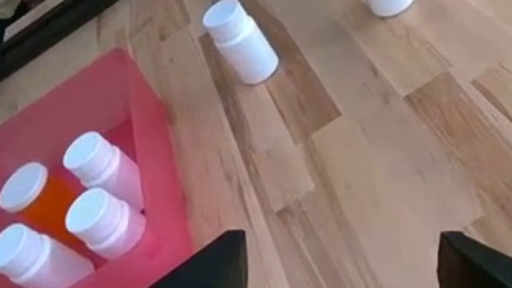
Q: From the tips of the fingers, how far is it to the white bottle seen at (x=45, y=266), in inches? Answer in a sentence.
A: From the fingertips, the distance to the white bottle seen at (x=45, y=266) comes to 13.2 inches.
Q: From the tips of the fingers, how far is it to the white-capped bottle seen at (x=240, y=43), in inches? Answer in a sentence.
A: From the fingertips, the distance to the white-capped bottle seen at (x=240, y=43) comes to 14.0 inches.
